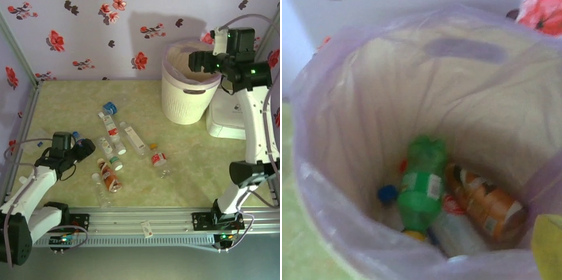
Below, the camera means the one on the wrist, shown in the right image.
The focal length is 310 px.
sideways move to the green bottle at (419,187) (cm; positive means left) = -4.1
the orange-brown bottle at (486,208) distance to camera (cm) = 42.0
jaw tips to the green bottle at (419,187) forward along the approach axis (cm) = 26.8
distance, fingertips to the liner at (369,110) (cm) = 29.5
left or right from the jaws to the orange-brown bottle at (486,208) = right
